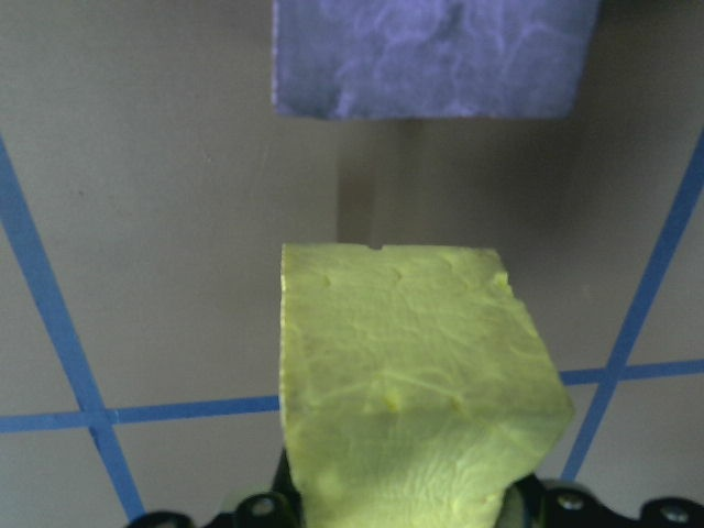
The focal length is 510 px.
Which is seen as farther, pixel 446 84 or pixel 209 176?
pixel 209 176

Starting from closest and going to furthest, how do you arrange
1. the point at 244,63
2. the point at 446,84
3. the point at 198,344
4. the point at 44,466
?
the point at 446,84, the point at 244,63, the point at 198,344, the point at 44,466

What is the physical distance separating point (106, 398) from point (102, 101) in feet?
0.427

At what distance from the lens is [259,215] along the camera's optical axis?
17.8 cm

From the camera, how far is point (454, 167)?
17.6 cm

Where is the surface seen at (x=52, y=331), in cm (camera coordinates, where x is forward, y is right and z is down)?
(19.5, -11.7, 2.6)

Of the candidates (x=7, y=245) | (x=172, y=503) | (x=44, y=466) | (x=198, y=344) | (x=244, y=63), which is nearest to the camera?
(x=244, y=63)

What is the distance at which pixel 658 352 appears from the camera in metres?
0.244

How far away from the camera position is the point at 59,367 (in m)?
0.206

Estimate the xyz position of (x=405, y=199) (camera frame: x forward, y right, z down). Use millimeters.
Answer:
(181, 17, -23)

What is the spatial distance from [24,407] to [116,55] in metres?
0.158

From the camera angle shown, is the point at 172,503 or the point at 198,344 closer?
the point at 198,344

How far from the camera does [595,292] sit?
0.217 metres

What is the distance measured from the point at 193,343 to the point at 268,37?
12.2 centimetres

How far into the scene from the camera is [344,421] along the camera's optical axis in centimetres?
10.3

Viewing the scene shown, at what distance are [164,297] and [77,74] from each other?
8.2 cm

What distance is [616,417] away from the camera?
0.269 meters

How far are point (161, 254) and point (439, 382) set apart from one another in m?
0.118

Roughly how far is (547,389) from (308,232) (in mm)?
102

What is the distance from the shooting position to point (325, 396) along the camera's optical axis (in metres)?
0.104

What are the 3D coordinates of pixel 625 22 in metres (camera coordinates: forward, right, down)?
(0.155, 0.082, -0.074)

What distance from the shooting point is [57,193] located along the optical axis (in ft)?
0.539

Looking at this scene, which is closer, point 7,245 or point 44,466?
point 7,245
